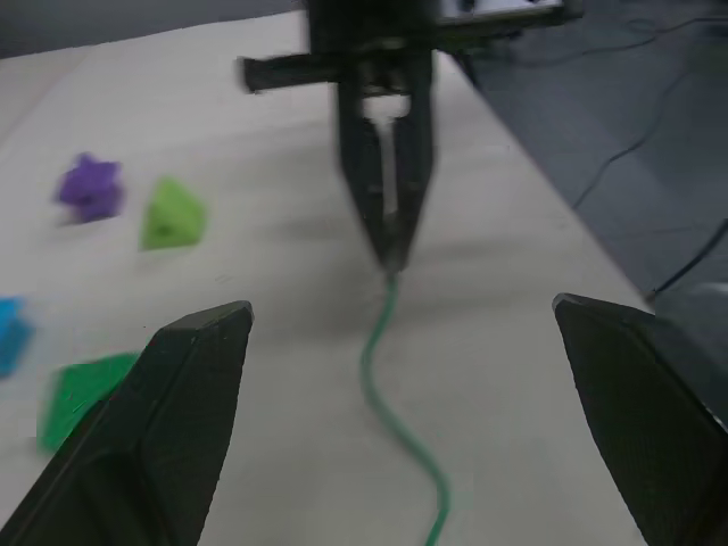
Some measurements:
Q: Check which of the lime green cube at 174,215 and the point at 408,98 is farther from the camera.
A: The lime green cube at 174,215 is the more distant one.
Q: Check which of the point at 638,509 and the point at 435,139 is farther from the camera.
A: The point at 435,139 is the more distant one.
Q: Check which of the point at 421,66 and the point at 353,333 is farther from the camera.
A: The point at 353,333 is the more distant one.
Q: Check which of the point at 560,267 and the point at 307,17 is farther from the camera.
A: The point at 560,267 is the more distant one.
